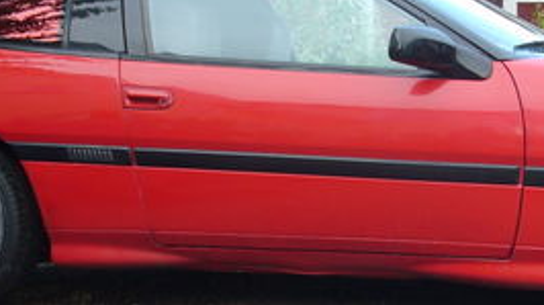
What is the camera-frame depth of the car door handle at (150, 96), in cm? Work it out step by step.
Edges: (123, 97), (173, 100)
Physical size across the line of sight ≈ 16.0 cm
Apparent size = √((173 - 123)² + (100 - 97)²) = 50 px
Focal length ≈ 1590 px
Depth = focal length × physical size / apparent size = 1590 × 16.0 / 50 = 508.8 cm
